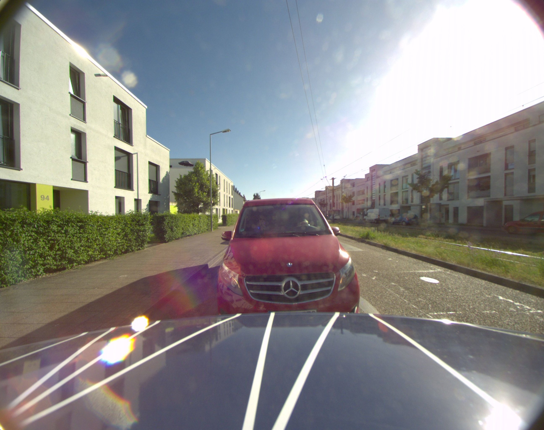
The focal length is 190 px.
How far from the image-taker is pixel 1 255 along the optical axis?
12.0ft

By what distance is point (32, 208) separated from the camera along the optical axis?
23.5 ft

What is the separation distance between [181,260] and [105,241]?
2305 millimetres

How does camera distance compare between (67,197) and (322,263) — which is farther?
(67,197)

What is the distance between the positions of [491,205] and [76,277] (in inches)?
1232

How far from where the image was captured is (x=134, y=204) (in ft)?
41.5

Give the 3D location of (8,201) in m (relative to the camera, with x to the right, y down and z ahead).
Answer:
(-9.92, -0.59, 7.15)

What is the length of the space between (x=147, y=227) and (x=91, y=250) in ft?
7.94

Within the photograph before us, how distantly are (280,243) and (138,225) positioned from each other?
6.89 metres

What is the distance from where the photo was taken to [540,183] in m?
18.0

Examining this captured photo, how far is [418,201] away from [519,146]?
13.8 meters

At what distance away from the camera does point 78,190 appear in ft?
28.8

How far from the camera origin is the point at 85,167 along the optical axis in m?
9.11

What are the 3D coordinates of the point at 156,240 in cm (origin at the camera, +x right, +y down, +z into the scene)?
(-577, 115, 943)

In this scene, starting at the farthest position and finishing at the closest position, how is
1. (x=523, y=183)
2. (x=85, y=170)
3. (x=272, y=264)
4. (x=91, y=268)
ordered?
(x=523, y=183), (x=85, y=170), (x=91, y=268), (x=272, y=264)

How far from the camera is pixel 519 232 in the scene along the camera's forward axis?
45.1 ft

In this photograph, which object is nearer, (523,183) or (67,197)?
(67,197)

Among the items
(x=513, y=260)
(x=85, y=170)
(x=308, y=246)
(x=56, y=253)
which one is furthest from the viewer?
(x=85, y=170)

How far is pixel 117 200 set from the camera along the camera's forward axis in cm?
1129

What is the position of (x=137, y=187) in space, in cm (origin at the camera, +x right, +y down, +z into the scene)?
(-897, -195, 1262)

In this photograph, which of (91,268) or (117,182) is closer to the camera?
(91,268)

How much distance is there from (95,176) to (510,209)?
1410 inches

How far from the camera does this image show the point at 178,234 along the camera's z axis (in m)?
10.8
